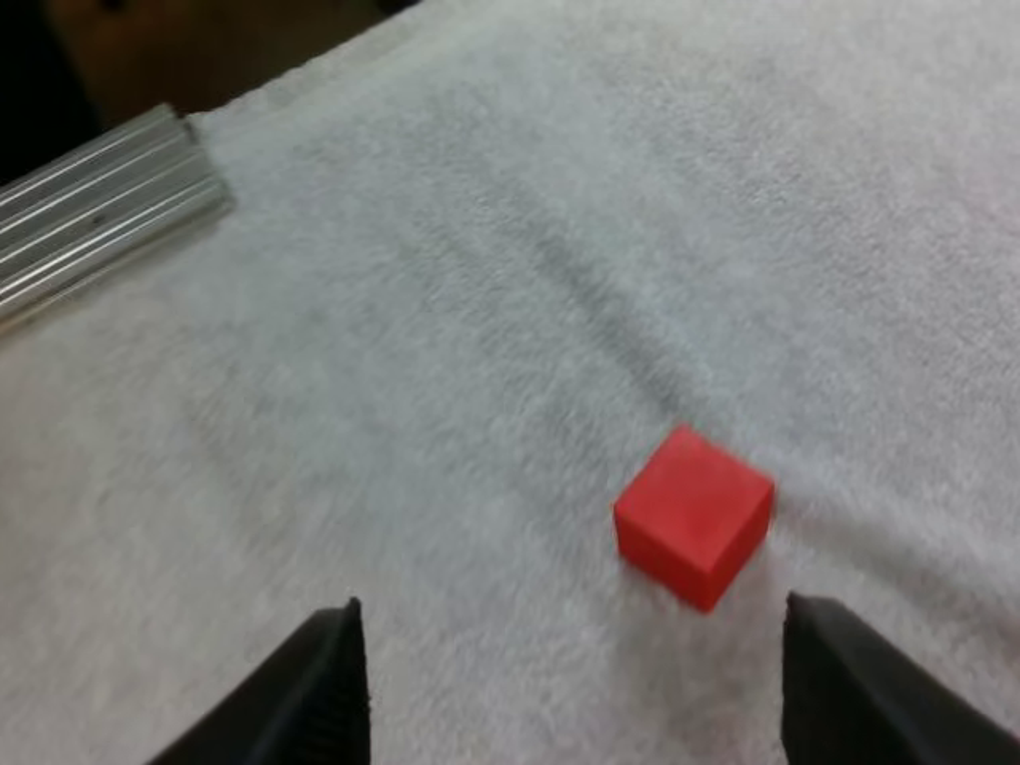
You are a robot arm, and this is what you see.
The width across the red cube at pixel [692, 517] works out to 4.9 cm.
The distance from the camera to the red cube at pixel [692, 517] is 31.2 cm.
